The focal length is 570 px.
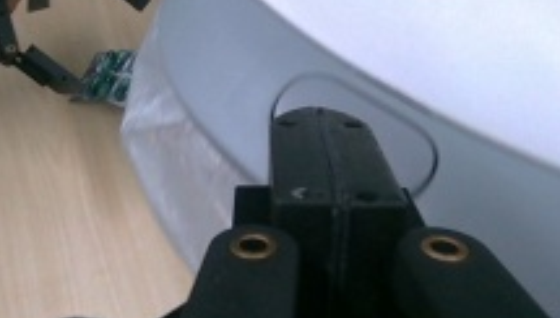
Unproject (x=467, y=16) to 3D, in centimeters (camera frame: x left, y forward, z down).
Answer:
(-4.8, 14.6, -3.7)

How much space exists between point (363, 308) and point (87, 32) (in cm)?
48.0

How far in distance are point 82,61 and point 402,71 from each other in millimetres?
410

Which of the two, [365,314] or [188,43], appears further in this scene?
[188,43]

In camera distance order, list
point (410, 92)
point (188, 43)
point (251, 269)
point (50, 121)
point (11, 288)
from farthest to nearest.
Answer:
point (50, 121) > point (11, 288) > point (188, 43) > point (410, 92) > point (251, 269)

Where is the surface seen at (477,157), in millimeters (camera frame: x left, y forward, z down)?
(-40, 115, -1)

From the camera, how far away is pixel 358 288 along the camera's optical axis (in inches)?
3.11

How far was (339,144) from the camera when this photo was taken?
94 millimetres

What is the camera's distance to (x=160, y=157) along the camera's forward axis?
16.2 cm

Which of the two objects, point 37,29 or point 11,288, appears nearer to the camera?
point 11,288

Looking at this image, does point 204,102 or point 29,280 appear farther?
point 29,280

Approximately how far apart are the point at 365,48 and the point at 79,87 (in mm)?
276

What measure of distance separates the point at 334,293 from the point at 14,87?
468mm

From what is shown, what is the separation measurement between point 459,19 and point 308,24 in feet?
0.128

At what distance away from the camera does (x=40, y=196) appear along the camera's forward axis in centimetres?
41.9

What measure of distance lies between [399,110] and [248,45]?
48 millimetres

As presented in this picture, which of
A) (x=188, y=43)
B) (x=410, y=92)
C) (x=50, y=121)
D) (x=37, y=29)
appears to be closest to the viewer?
(x=410, y=92)

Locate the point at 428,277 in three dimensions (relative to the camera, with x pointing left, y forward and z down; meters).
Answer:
(-0.017, 0.066, 0.013)

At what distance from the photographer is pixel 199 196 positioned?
15.5 centimetres

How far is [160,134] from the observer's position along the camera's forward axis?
6.28 inches

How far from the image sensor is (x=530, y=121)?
0.121 metres

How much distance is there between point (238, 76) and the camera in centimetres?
14.9

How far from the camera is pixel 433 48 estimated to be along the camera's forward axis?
0.455ft
